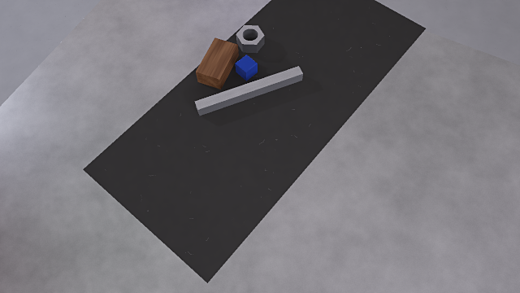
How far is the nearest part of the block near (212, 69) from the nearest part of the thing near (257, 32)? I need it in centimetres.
0.8 cm
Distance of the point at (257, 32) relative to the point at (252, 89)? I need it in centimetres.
10.7 cm
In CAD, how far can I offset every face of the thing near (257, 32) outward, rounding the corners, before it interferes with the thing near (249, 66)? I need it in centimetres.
2.2 cm
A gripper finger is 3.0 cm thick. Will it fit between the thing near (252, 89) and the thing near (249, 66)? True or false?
false
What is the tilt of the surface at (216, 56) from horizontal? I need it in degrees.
0 degrees
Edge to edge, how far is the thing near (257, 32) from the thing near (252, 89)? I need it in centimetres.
6.0 cm
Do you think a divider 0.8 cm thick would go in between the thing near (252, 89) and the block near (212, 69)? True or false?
true
